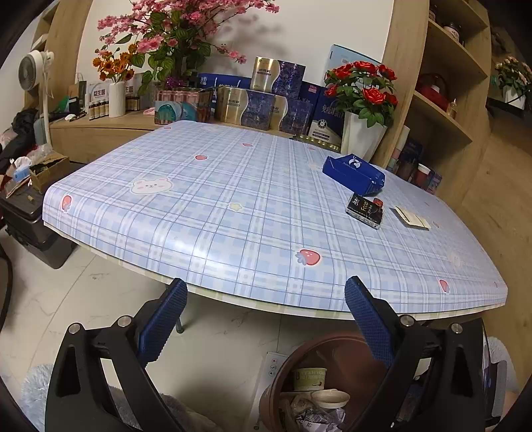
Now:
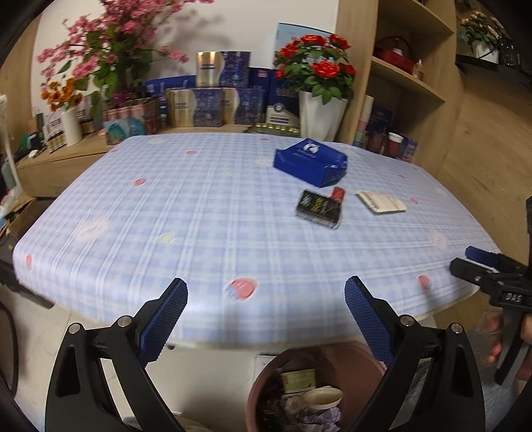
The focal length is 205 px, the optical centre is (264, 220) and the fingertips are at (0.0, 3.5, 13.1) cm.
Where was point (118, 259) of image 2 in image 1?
[185, 214]
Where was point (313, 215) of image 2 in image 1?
[361, 214]
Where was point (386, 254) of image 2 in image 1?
[415, 257]
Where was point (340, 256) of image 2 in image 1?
[381, 249]
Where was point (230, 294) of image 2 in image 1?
[299, 260]
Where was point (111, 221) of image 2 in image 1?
[174, 183]
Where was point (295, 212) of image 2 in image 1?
[346, 209]
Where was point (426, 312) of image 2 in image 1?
[444, 311]
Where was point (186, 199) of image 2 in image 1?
[250, 180]
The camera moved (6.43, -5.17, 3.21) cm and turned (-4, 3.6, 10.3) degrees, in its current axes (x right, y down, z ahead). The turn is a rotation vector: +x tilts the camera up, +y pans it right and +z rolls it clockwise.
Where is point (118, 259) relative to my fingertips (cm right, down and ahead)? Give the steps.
Match in image 1: (185, 214)
Lens distortion: too large to triangulate
Depth ≈ 19.9 cm
Right of the camera ≈ -17.6 cm
Down from the camera ≈ 4.7 cm
From the fingertips = (right, down, depth) - fingertips = (-17.6, 4.7, 19.9) - (0.0, 3.5, 13.1) = (-17.6, 1.2, 6.8) cm
If I closed now, would that point be between the fingertips? no
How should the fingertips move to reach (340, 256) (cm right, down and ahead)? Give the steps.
Match in image 1: (381, 249)
Lens distortion: large, but it has little effect on this depth
Without the rotation = (381, 249) rotated by (4, -3.6, -10.3) degrees = (366, 214)
Disparity in y = 214 - 256 = -42 px
Pixels from centre = 214 - 220 = -6 px
Depth = (focal length × move down - pixels from centre × move ahead) / disparity = (205 × (-5.17) - (-6) × 3.21) / (-42) = (-1059.85 - (-19.26)) / (-42) = -1040.59 / (-42) = 24.8 cm
Right of the camera ≈ 9.7 cm
Down from the camera ≈ 4.6 cm
From the fingertips = (right, down, depth) - fingertips = (9.7, 4.6, 24.8) - (0.0, 3.5, 13.1) = (9.7, 1.1, 11.7) cm
If I closed now, would that point be between the fingertips? no
